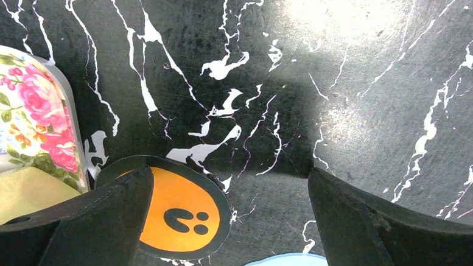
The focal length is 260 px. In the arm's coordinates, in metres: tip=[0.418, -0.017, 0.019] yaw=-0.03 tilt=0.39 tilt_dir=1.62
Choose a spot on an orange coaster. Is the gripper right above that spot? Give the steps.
Orange coaster: at (185, 232)
Going straight down, the gripper lands at: (229, 168)
Error right in the image ≈ -0.029 m
Error up in the image ≈ -0.053 m
Image right, in the arm's axes = (cos(yaw), sin(yaw)) = (cos(-0.03), sin(-0.03)) = (1.000, -0.030)
Image up, in the arm's axes = (-sin(yaw), cos(yaw)) = (0.030, 1.000)
Move = error right × image right + error up × image up = -0.029 × (1.000, -0.030) + (-0.053) × (0.030, 1.000) = (-0.031, -0.052) m
Goal = tip + move = (0.418, -0.017) + (-0.031, -0.052) = (0.387, -0.069) m
Distance to move = √((-0.031)² + (-0.052)²) = 0.061 m
Lined up (within 0.02 m)? 0.061 ≥ 0.02, so no
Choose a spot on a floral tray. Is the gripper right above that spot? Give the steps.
Floral tray: at (29, 137)
Going straight down, the gripper lands at: (229, 168)
Error right in the image ≈ -0.109 m
Error up in the image ≈ 0.021 m
Image right, in the arm's axes = (cos(yaw), sin(yaw)) = (cos(-0.03), sin(-0.03)) = (1.000, -0.030)
Image up, in the arm's axes = (-sin(yaw), cos(yaw)) = (0.030, 1.000)
Move = error right × image right + error up × image up = -0.109 × (1.000, -0.030) + 0.021 × (0.030, 1.000) = (-0.108, 0.024) m
Goal = tip + move = (0.418, -0.017) + (-0.108, 0.024) = (0.310, 0.007) m
Distance to move = √((-0.108)² + 0.024²) = 0.111 m
Lined up (within 0.02 m)? 0.111 ≥ 0.02, so no
